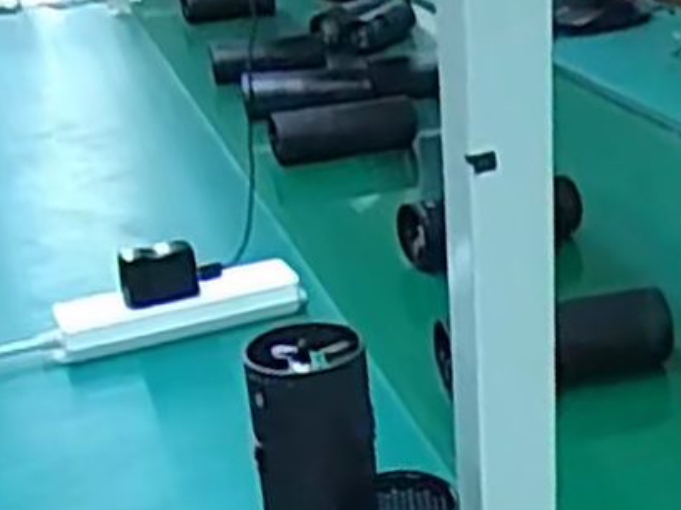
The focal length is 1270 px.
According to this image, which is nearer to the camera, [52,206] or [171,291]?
[171,291]

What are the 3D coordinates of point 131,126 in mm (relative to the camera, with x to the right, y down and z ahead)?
(-251, -155, 1569)

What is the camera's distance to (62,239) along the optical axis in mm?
1223

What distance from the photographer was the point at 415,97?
1.471 meters

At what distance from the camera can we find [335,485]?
0.566 m

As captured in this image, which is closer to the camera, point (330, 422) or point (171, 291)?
point (330, 422)

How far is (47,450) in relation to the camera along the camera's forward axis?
83.1 centimetres

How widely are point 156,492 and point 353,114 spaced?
73.0cm

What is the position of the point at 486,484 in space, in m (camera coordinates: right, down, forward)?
(0.067, 0.106, 0.577)

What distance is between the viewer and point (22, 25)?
91.40 inches

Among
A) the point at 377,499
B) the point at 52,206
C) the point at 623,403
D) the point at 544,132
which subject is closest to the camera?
the point at 544,132

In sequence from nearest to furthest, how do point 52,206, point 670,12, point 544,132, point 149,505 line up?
point 544,132 → point 149,505 → point 52,206 → point 670,12

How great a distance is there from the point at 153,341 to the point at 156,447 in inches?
6.07

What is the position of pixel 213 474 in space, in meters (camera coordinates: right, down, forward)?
(-0.080, 0.138, 0.803)

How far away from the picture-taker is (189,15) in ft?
7.663

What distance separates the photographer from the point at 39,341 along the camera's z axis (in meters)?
0.957

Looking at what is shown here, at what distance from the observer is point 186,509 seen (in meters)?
0.748

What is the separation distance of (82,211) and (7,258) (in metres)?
0.102

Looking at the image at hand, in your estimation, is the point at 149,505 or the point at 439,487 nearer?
the point at 439,487

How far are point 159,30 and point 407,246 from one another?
136.2 cm

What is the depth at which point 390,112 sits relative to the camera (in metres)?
1.433

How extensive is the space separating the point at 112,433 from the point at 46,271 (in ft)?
1.217

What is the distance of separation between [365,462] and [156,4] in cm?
200.1
